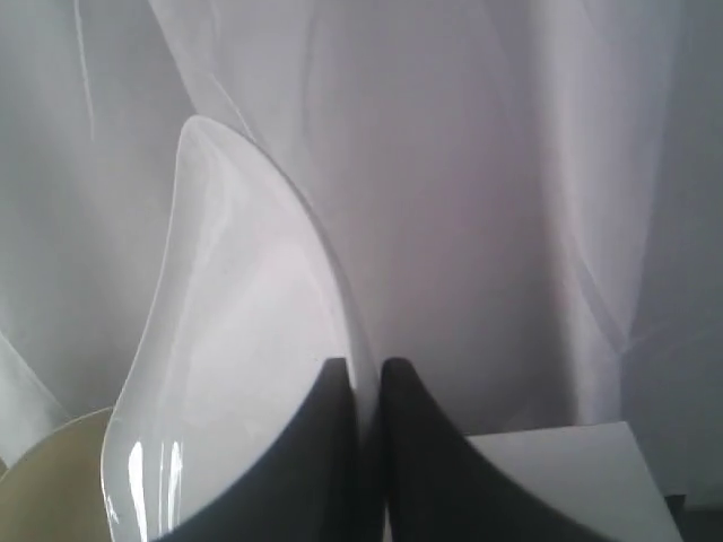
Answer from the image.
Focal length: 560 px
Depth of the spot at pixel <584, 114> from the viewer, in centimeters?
36.1 cm
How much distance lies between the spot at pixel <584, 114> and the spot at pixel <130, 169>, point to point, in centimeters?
32.0 cm
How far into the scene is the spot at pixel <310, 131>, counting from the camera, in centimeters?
39.0 cm
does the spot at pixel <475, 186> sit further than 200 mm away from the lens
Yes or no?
yes
